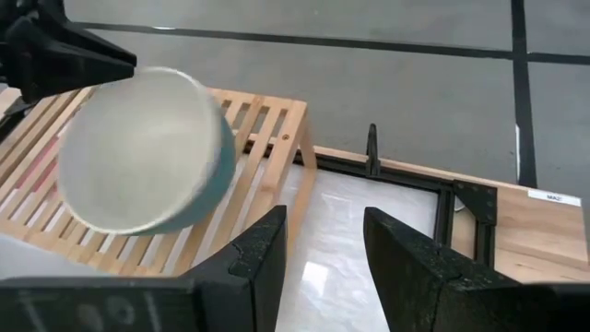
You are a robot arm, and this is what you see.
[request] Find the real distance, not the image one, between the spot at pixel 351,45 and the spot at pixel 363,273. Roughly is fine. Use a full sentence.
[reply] Measured in 3D, the distance from the spot at pixel 351,45 to the spot at pixel 363,273 is 1.7 m.
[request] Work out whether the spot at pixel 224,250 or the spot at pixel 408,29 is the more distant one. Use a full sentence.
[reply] Checking the spot at pixel 224,250 against the spot at pixel 408,29, the farther from the camera turns out to be the spot at pixel 408,29.
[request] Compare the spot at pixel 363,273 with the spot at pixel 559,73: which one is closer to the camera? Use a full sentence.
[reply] Of the spot at pixel 363,273 and the spot at pixel 559,73, nearest the camera position is the spot at pixel 363,273.
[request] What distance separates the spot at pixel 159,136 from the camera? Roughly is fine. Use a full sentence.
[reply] The spot at pixel 159,136 appears at a camera distance of 0.3 m.
